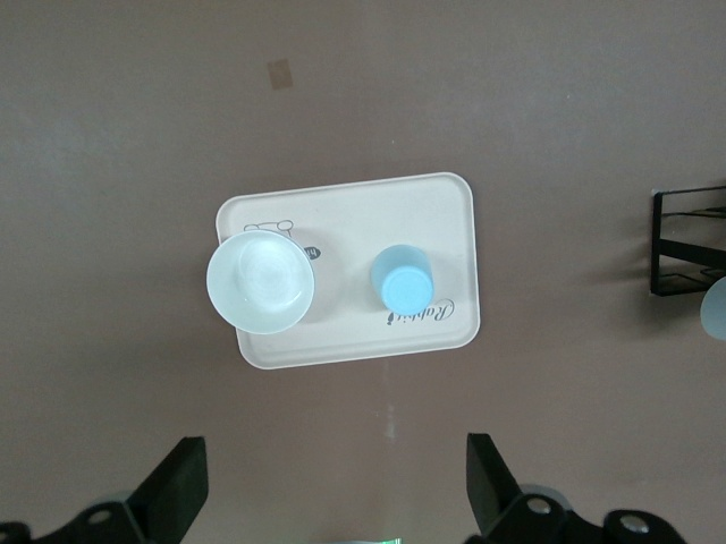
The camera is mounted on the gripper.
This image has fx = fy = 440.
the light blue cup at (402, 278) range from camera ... 0.459 m
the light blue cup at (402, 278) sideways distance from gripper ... 0.047 m to the right
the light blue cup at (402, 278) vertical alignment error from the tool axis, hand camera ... 0.035 m up
